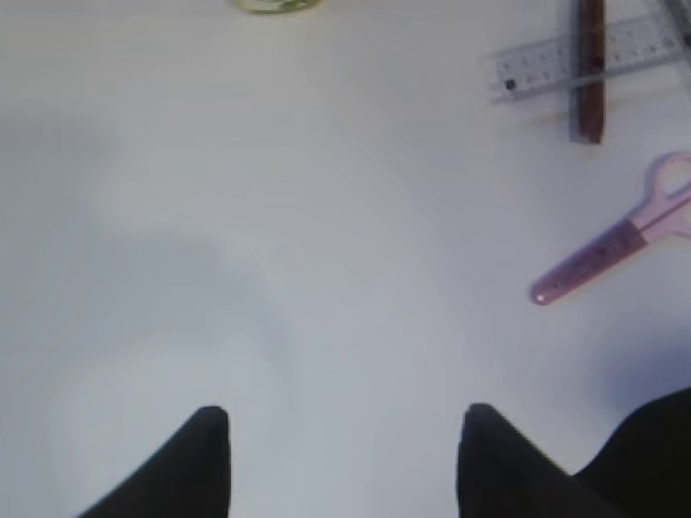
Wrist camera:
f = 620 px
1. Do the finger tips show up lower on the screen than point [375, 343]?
yes
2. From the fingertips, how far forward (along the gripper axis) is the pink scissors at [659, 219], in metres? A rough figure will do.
0.25 m
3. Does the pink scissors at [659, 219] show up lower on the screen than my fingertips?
no
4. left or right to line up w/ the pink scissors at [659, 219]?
right
